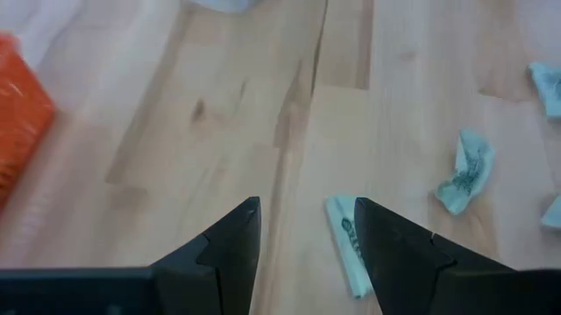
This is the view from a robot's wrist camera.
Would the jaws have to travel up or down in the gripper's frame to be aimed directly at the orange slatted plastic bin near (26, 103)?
up
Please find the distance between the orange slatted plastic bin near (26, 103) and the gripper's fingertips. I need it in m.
0.204 metres
